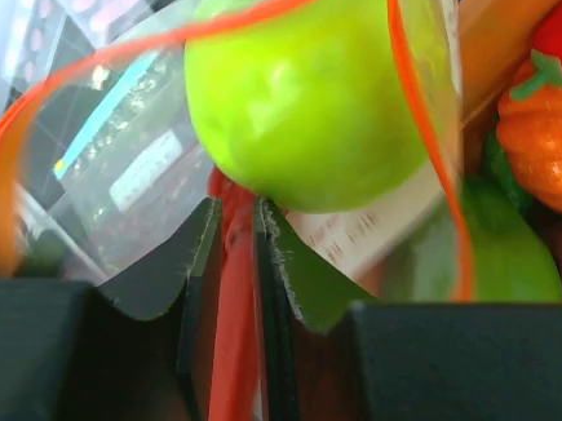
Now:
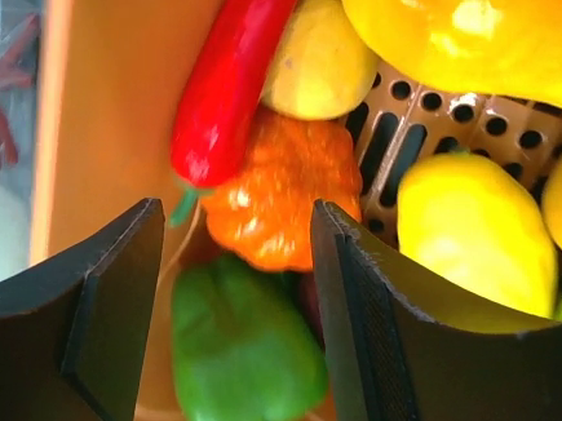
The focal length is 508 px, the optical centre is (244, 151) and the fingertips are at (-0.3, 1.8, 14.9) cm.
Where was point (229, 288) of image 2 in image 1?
[484, 200]
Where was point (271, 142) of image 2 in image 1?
out of view
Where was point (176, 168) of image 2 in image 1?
[547, 45]
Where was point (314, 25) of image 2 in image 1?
out of view
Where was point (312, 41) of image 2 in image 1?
out of view
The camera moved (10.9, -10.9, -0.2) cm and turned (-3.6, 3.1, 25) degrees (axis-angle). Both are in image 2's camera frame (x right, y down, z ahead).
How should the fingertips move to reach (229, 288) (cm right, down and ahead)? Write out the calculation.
In image 1: (484, 200)
Lens distortion: small
With the camera's turn undone = (484, 200) rotated by (3.6, -3.1, -25) degrees = (444, 70)
Shift in y = 70 - 288 = -218 px
Pixels from centre = 70 - 151 = -81 px
Depth = (focal length · move down - pixels from centre · move ahead) / shift = (508 · (-10.9) - (-81) · (-0.2)) / (-218) = (-5537.2 - 16.2) / (-218) = -5553.4 / (-218) = 25.5 cm
Right of the camera = (x - centre x) · depth / focal length = (229 - 244) · 25.5 / 508 = -0.8 cm
Down from the camera = (y - centre y) · depth / focal length = (288 - 151) · 25.5 / 508 = 6.9 cm
Offset = (right, down, depth) - fingertips = (-0.8, 6.9, 25.5) - (-0.3, 1.8, 14.9) = (-0.5, 5.1, 10.6) cm
Would the fingertips close on that exact spot? no
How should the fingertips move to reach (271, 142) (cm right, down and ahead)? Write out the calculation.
In image 1: out of view, so can't triangulate
Depth by eye ≈ 22.1 cm
Right of the camera = (x - centre x) · depth / focal length = (271 - 244) · 22.1 / 508 = 1.2 cm
Down from the camera = (y - centre y) · depth / focal length = (142 - 151) · 22.1 / 508 = -0.4 cm
Offset = (right, down, depth) - fingertips = (1.2, -0.4, 22.1) - (-0.3, 1.8, 14.9) = (1.5, -2.2, 7.2) cm
Would the fingertips close on that exact spot? no
